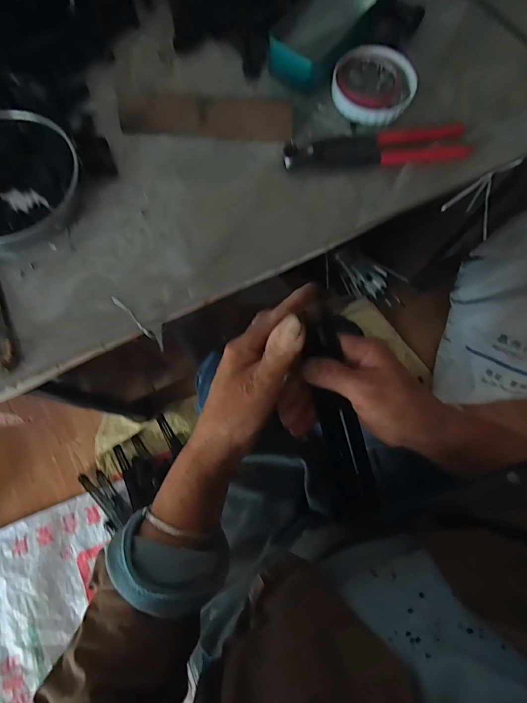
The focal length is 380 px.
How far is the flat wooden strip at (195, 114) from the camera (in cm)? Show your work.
Edges: (118, 113), (293, 121)
Real size ~ 18.5 cm
Size in pixels = sqrt((293 - 118)**2 + (121 - 113)**2) = 175 px
Depth = focal length * real size / size in pixels = 380 * 18.5 / 175 = 40.2 cm
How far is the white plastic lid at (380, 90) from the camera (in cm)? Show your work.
Edges: (331, 85), (418, 85)
Real size ~ 9.5 cm
Size in pixels = 418 - 331 = 87 px
Depth = focal length * real size / size in pixels = 380 * 9.5 / 87 = 41.5 cm
